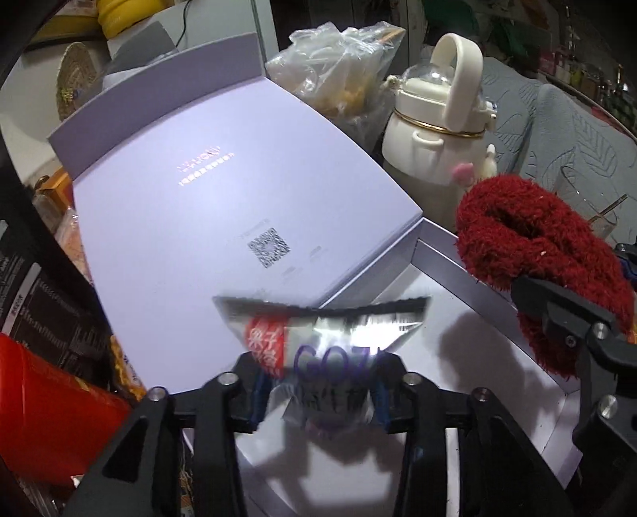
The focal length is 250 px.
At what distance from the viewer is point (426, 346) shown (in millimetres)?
167

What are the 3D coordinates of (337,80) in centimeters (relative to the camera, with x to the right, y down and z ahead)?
(2.0, -18.7, 18.9)

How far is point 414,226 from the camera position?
0.554 feet

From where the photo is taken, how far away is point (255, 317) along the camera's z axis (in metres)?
0.070

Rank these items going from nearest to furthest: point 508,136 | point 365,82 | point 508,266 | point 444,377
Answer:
point 508,266 < point 444,377 < point 365,82 < point 508,136

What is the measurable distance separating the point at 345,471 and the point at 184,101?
327 mm

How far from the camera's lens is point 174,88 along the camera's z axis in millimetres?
146

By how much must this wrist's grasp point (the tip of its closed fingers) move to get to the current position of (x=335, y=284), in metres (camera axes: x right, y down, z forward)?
(0.011, -0.026, 0.012)

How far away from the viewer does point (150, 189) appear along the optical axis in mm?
136

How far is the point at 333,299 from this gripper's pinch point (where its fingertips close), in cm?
2.3

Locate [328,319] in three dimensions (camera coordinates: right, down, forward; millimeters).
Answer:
(3, 14, 68)

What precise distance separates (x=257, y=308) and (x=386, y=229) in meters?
0.118

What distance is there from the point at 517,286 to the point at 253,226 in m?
0.143

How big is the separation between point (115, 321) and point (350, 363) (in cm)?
14.0

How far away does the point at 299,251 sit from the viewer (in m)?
0.144

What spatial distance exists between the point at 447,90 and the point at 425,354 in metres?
0.193

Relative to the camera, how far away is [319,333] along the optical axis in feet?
0.215

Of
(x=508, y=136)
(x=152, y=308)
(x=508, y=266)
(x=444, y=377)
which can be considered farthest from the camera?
(x=508, y=136)

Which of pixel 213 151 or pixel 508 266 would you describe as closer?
pixel 508 266

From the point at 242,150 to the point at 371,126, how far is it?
0.189 metres

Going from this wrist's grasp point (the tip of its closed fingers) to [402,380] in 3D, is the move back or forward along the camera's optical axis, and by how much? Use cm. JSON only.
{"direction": "back", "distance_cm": 5.6}

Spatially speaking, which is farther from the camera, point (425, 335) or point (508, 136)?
point (508, 136)

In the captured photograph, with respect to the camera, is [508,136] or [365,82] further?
[508,136]

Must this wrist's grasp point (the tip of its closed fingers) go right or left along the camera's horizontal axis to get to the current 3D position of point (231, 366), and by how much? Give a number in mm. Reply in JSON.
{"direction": "left", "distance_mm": 46}

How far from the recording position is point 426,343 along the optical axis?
168mm

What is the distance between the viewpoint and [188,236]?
13.3 cm

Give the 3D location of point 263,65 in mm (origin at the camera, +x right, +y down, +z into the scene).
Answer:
(-58, -218, 188)
